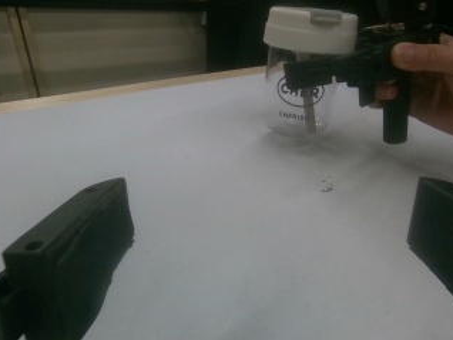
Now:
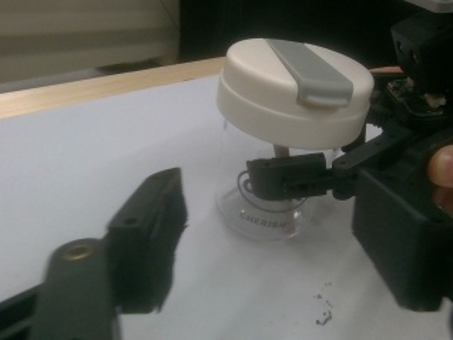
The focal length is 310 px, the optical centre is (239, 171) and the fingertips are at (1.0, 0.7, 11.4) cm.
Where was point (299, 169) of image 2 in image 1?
[314, 63]
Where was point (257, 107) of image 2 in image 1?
[287, 29]
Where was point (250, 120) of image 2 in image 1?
[284, 38]
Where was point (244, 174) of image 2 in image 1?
[281, 80]
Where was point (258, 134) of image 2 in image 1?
[289, 46]
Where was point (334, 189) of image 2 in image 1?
[336, 75]
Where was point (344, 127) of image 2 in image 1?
[339, 39]
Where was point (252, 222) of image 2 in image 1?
[287, 117]
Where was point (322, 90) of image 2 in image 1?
[324, 13]
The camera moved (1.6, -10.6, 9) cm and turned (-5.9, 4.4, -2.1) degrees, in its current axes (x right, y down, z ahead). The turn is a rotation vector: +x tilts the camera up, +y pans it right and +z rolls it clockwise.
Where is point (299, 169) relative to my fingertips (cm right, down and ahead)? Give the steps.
Match in image 1: (314, 63)
Lens distortion: small
With the camera's turn undone = (314, 63) rotated by (5.9, -4.4, 2.1) degrees = (296, 30)
Shift in y = 30 − 169 = -139 px
Pixels from centre = 30 − 171 = -141 px
Depth = (focal length × move down − pixels from centre × move ahead) ÷ shift = (310 × (-10.6) − (-141) × 9) ÷ (-139) = (-3286 − (-1269)) ÷ (-139) = -2017 ÷ (-139) = 14.5 cm
Right of the camera = (x − centre x) × depth ÷ focal length = (299 − 239) × 14.5 ÷ 310 = 2.8 cm
Down from the camera = (y − centre y) × depth ÷ focal length = (169 − 171) × 14.5 ÷ 310 = -0.1 cm
Offset = (right, down, depth) − fingertips = (2.8, -0.1, 14.5) − (1.0, 0.7, 11.4) = (1.8, -0.8, 3.1) cm
Between the fingers? no
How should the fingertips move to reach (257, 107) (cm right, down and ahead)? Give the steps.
Match in image 1: (287, 29)
Lens distortion: small
With the camera's turn undone = (287, 29) rotated by (5.9, -4.4, 2.1) degrees = (271, -8)
Shift in y = -8 − 107 = -115 px
Pixels from centre = -8 − 171 = -179 px
Depth = (focal length × move down − pixels from centre × move ahead) ÷ shift = (310 × (-10.6) − (-179) × 9) ÷ (-115) = (-3286 − (-1611)) ÷ (-115) = -1675 ÷ (-115) = 14.6 cm
Right of the camera = (x − centre x) × depth ÷ focal length = (257 − 239) × 14.6 ÷ 310 = 0.8 cm
Down from the camera = (y − centre y) × depth ÷ focal length = (107 − 171) × 14.6 ÷ 310 = -3.0 cm
Offset = (right, down, depth) − fingertips = (0.8, -3.0, 14.6) − (1.0, 0.7, 11.4) = (-0.2, -3.7, 3.2) cm
Between the fingers? no
